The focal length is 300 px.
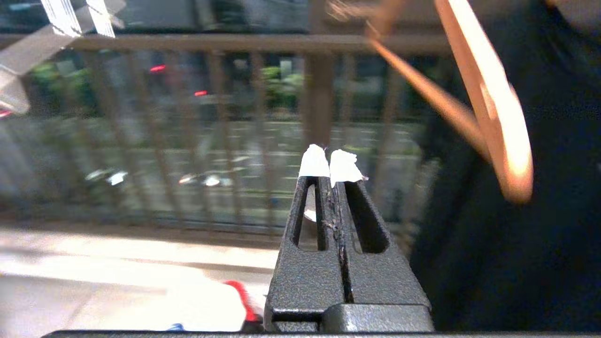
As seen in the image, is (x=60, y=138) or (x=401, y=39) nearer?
(x=401, y=39)

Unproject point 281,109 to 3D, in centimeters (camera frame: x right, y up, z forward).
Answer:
(-6.3, 18.1, 93.7)

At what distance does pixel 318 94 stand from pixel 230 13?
0.319 meters

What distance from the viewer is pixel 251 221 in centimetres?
124.8

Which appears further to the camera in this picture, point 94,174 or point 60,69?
point 94,174

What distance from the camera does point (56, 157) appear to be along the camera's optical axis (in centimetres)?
116.2

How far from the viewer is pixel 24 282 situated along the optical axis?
145.7 centimetres

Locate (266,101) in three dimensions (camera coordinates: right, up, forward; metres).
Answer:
(-0.106, 0.203, 0.921)

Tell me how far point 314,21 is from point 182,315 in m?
0.884

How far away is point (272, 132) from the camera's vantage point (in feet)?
3.265

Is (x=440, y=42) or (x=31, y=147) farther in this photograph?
(x=31, y=147)

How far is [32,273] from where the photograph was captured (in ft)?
4.701

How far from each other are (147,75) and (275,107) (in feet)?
1.287

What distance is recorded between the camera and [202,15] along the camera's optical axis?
825 mm

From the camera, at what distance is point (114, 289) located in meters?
1.413

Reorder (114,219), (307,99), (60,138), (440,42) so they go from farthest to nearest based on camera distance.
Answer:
(114,219)
(60,138)
(307,99)
(440,42)

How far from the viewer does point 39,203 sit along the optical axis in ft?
4.388

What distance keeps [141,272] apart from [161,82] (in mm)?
902

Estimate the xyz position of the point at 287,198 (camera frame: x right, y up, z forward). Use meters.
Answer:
(-0.055, -0.114, 1.164)

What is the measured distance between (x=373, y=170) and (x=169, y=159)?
72.0 cm

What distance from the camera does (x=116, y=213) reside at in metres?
1.315

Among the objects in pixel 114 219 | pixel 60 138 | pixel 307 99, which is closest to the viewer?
pixel 307 99

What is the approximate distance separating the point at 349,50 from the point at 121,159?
2.959 feet
